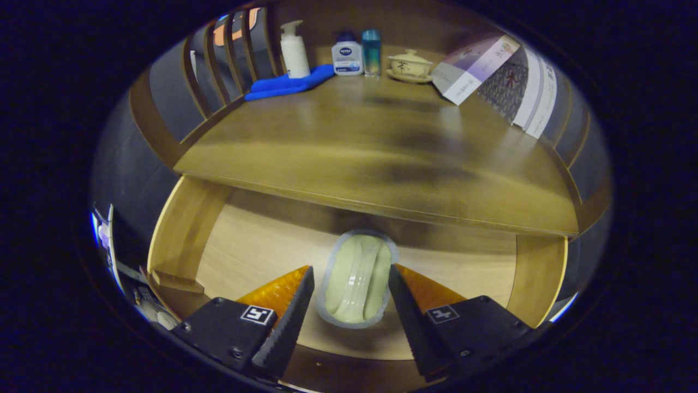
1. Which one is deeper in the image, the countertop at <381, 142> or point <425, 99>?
point <425, 99>
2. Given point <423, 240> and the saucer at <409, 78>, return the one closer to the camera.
point <423, 240>
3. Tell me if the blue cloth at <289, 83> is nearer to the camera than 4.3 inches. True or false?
false
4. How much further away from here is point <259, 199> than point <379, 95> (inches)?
1.8
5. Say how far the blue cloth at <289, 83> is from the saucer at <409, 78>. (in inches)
8.0
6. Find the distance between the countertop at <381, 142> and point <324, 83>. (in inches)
8.8
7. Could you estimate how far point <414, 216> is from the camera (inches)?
3.8
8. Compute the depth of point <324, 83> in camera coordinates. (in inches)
9.5
